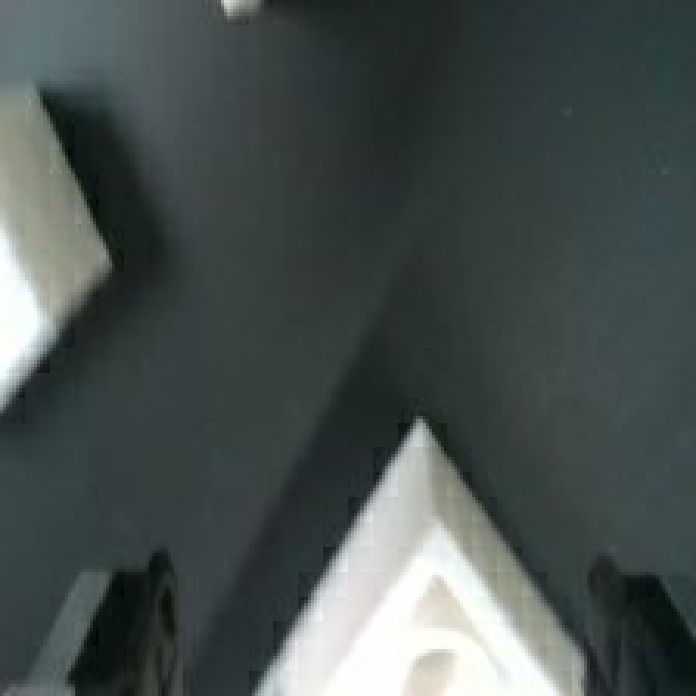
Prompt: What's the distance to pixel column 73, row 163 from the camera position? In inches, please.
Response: 5.3 in

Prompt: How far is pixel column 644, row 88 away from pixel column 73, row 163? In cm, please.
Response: 15.3 cm

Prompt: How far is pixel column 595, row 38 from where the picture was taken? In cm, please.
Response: 12.6 cm

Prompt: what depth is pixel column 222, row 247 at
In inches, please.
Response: 5.5 in

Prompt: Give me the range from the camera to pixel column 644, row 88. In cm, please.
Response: 12.8 cm

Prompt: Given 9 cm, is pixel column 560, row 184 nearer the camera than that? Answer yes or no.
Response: No

